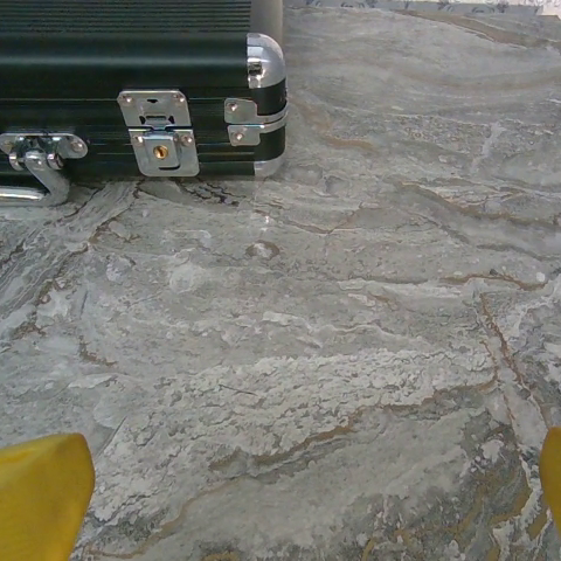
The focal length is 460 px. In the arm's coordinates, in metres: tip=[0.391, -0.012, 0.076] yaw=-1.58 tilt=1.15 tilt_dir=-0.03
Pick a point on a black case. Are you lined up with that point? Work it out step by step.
Black case: at (60, 92)
Spot straight below the gripper: (310, 522)
Offset right in the picture ≈ -0.098 m
Offset up in the picture ≈ 0.138 m
Picture right, in the arm's axes = (cos(yaw), sin(yaw)) = (cos(-1.58), sin(-1.58)) = (-0.009, -1.000)
Picture up, in the arm's axes = (-sin(yaw), cos(yaw)) = (1.000, -0.009)
Move = offset right × picture right + offset up × picture up = -0.098 × (-0.009, -1.000) + 0.138 × (1.000, -0.009) = (0.139, 0.097) m
Target = tip + move = (0.391, -0.012) + (0.139, 0.097) = (0.530, 0.085) m
Distance to move = √(0.139² + 0.097²) = 0.169 m
Lined up (within 0.02 m)? 0.169 ≥ 0.02, so no
